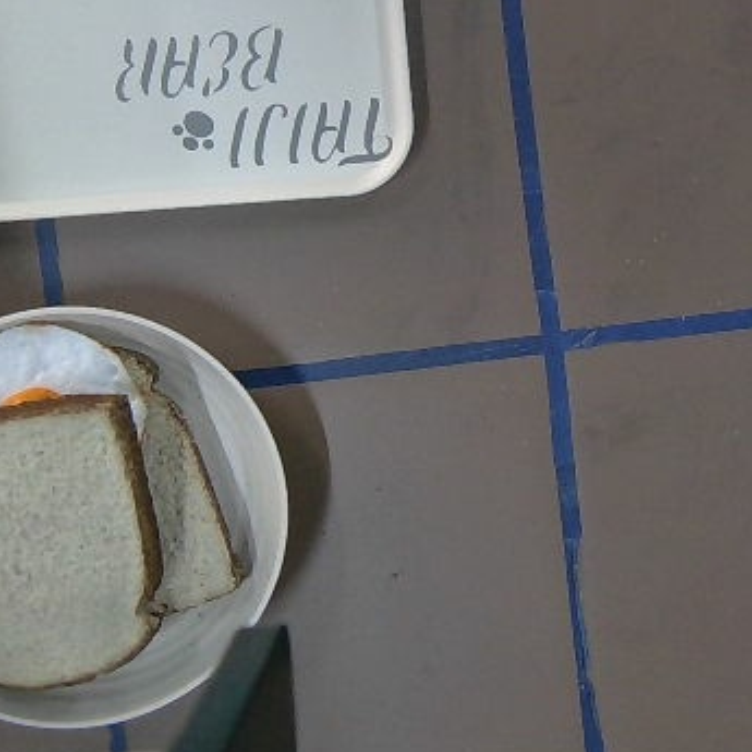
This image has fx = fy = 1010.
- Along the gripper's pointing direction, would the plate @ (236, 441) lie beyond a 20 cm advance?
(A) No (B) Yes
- B
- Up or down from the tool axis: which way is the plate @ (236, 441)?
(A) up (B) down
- B
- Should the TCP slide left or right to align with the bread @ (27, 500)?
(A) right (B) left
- B
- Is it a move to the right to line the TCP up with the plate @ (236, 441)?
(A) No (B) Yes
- A
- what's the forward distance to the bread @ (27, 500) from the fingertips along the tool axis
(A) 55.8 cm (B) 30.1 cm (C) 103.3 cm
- B
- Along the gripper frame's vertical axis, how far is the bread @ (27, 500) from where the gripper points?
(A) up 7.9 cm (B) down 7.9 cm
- B
